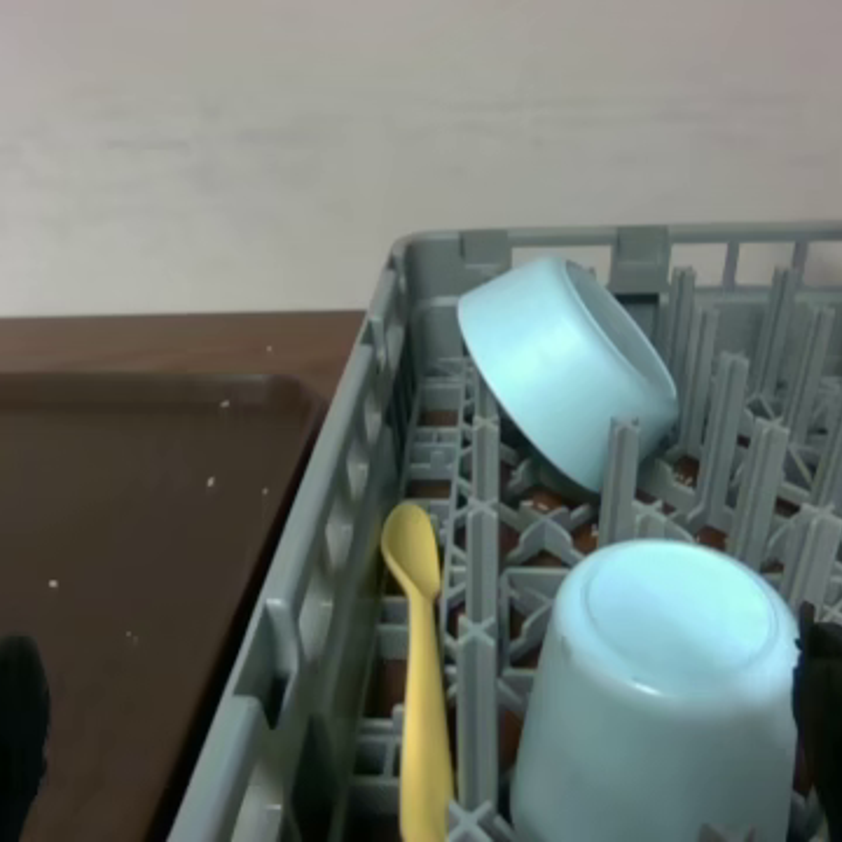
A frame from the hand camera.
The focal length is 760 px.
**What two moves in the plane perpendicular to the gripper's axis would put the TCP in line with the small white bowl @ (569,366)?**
right by 6.7 cm, down by 4.1 cm

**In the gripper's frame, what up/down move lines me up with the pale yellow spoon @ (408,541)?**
down by 11.5 cm

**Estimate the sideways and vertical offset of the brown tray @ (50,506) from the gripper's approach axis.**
left by 19.6 cm, down by 14.4 cm

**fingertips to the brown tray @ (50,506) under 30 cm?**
no

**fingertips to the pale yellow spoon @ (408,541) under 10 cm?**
no

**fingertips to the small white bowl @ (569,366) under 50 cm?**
yes

